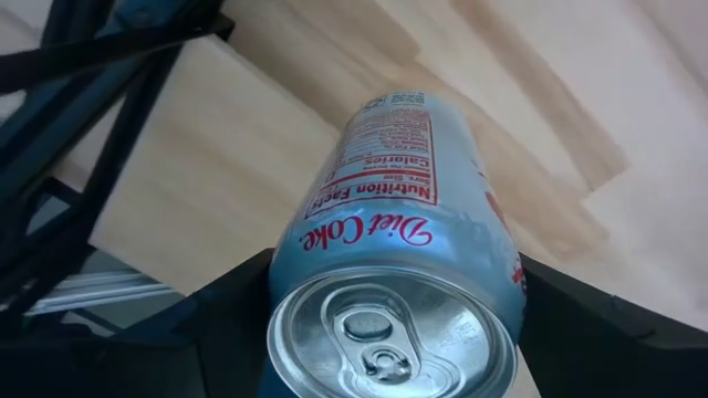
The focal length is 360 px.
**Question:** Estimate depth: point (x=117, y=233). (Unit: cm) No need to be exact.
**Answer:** That's 27 centimetres.

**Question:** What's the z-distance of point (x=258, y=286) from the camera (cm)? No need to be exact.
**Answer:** Roughly 8 centimetres.

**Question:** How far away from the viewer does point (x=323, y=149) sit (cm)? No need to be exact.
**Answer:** It's roughly 22 centimetres from the lens.

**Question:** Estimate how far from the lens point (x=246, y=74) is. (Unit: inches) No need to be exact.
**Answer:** I'd say 8 inches.

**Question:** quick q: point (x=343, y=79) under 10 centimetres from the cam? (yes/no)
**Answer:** No

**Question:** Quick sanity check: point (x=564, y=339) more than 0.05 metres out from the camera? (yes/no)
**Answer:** Yes

